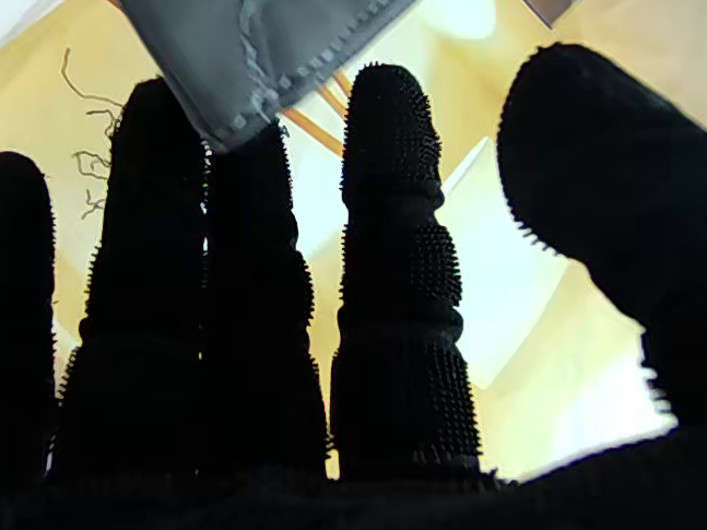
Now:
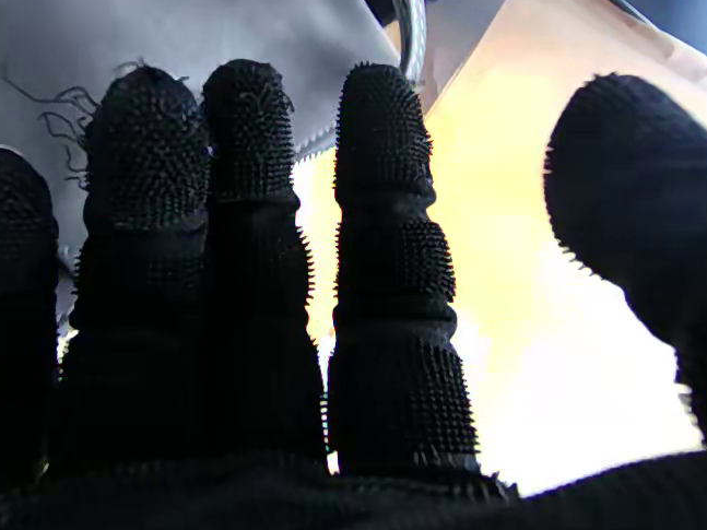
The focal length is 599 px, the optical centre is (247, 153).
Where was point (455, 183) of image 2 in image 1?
hidden
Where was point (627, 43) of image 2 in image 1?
out of view
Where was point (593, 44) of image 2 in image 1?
out of view
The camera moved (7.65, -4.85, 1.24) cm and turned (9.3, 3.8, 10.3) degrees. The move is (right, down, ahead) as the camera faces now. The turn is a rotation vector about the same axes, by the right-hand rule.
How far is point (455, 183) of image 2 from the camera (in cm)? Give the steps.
In image 1: hidden, so can't triangulate
Depth by eye: about 74.7 cm
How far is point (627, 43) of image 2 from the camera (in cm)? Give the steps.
In image 1: out of view, so can't triangulate
Depth by eye: about 97.3 cm
